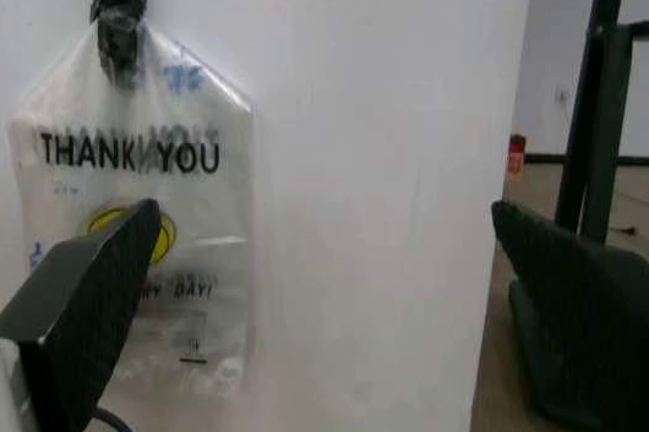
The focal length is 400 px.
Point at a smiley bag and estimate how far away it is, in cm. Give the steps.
Position in the image: (127, 122)
Opposite edges: (14, 170), (249, 172)
Apparent size = sqrt((249 - 14)^2 + (172 - 170)^2) = 235 px
True size: about 32.1 cm
Depth = focal length * true size / apparent size = 400 * 32.1 / 235 = 54.6 cm
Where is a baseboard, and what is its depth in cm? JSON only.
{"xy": [533, 158], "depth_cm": 258.6}
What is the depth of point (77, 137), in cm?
50.9
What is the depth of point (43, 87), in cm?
51.8
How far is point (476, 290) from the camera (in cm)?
57.4
